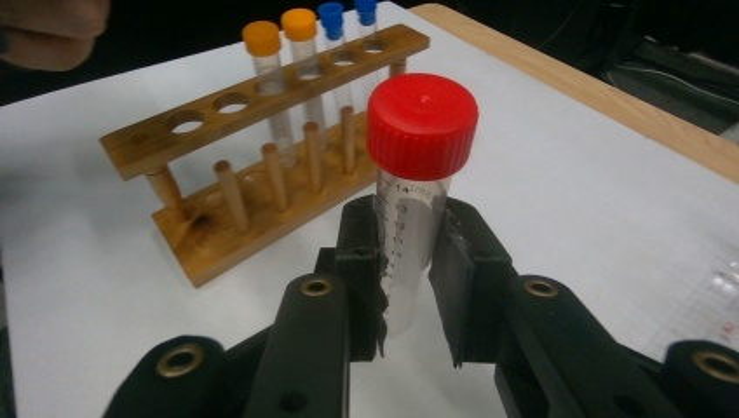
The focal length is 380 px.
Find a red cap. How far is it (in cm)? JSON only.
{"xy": [422, 108], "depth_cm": 5.9}
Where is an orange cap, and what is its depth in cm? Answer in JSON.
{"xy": [260, 32], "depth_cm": 21.5}
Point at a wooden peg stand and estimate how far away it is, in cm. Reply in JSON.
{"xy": [222, 222], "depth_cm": 26.4}
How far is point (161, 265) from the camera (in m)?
0.26
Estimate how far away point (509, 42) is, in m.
0.53
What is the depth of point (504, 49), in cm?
51.2
